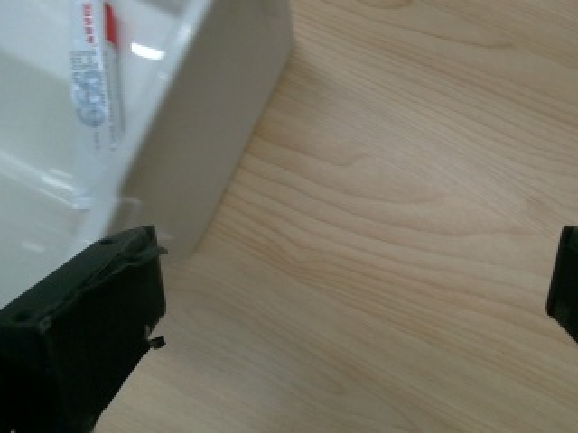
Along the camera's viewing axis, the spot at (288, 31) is 8.5 inches out.
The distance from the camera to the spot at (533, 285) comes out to 8.5 inches.
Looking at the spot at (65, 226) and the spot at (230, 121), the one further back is the spot at (65, 226).
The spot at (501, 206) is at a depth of 8.6 inches.
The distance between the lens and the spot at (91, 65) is 9.0 inches.
